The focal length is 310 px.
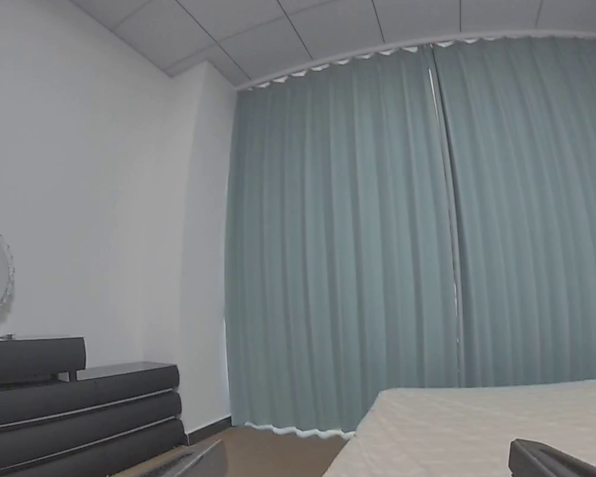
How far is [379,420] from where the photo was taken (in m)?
0.971

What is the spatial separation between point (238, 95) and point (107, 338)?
7.601ft

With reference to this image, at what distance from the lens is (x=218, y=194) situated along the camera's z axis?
2.527 meters

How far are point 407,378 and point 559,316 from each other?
3.403 ft

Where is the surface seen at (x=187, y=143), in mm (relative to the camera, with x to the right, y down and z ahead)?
(-833, -712, 2323)

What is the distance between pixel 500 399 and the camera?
1.004 metres

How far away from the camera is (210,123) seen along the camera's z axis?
8.268ft

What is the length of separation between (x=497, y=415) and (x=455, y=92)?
2133mm

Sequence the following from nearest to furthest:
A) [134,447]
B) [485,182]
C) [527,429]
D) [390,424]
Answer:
[527,429] → [390,424] → [134,447] → [485,182]

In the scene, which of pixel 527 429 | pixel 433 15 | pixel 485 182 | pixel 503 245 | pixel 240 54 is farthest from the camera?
pixel 240 54

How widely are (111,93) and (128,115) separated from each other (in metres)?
0.212

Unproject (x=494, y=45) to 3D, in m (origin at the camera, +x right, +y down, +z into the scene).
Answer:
(1.426, -1.597, 1.952)

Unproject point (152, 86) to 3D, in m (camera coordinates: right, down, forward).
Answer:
(-1.237, -1.285, 2.479)

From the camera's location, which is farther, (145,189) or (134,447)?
(145,189)

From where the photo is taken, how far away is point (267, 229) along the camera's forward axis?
2381mm

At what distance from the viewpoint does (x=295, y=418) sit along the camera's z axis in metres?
1.973

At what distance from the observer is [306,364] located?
2.024 m

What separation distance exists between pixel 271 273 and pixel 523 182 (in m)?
1.848

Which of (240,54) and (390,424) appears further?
(240,54)

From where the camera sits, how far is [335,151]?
7.526 ft

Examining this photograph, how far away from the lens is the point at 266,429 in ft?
6.701

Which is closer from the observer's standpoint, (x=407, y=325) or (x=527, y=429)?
(x=527, y=429)

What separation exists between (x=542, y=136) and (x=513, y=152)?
0.848 ft
